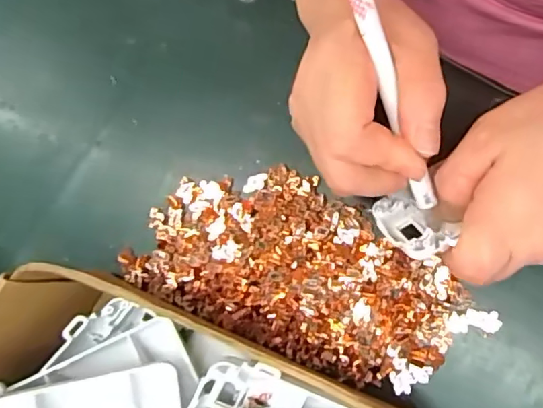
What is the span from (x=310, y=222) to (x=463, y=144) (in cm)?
10.3

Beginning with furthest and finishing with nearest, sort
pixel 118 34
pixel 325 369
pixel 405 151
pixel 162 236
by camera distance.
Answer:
pixel 118 34 > pixel 162 236 > pixel 325 369 > pixel 405 151

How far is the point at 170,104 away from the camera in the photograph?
336 mm

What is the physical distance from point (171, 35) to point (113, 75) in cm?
4.1

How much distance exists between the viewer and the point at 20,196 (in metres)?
0.358

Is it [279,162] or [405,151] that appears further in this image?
[279,162]

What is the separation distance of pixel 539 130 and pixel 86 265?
25.4 centimetres

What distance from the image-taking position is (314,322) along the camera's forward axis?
0.288 metres

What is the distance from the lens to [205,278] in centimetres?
30.7

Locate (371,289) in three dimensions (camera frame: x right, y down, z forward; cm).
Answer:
(5.5, 4.5, 28.5)

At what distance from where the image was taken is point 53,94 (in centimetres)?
35.9

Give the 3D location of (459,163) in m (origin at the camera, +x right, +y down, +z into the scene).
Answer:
(0.084, -0.018, 0.225)

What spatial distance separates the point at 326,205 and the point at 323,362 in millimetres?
82

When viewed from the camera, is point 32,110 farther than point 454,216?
Yes

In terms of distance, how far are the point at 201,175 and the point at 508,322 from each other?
0.616ft

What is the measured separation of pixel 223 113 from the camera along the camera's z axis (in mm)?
326

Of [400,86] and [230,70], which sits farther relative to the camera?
[230,70]

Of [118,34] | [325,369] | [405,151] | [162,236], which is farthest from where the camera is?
[118,34]

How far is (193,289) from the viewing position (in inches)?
12.19

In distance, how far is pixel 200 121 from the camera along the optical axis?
329mm

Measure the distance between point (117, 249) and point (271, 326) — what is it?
99 mm

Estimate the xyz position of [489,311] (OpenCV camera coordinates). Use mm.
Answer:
(115, 57, 268)

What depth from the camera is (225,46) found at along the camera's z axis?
13.05 inches
